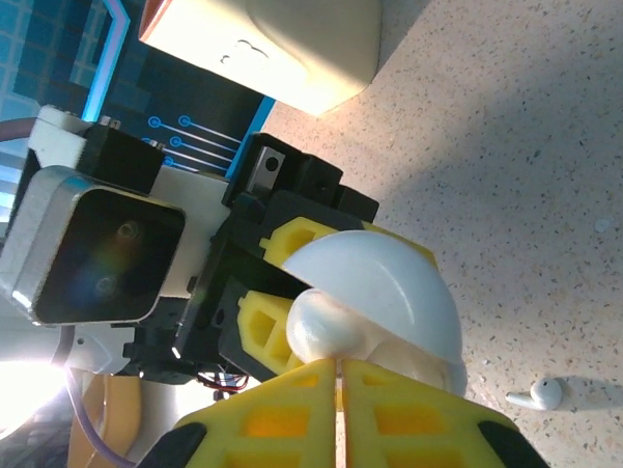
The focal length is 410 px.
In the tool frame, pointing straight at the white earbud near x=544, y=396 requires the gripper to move down.
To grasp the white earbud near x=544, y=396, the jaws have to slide right.
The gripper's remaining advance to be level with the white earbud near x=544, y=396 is 9.1 centimetres.
